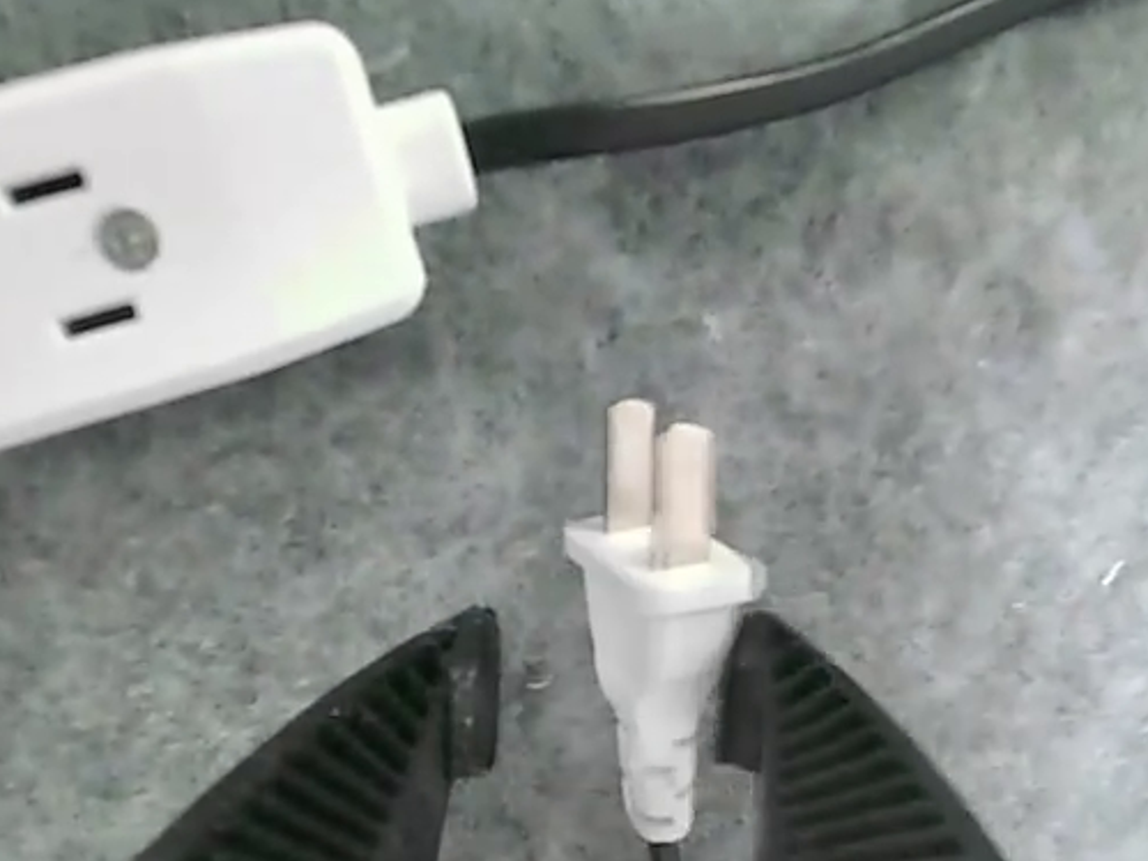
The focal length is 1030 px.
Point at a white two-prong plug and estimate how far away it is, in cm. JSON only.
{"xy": [661, 595], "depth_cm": 11.5}
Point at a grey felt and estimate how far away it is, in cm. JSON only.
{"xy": [1027, 387], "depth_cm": 13.3}
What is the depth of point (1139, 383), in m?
0.14
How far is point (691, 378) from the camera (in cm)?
12.5
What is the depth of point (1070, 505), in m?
0.14
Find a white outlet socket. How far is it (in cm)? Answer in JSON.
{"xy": [132, 229], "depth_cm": 9.3}
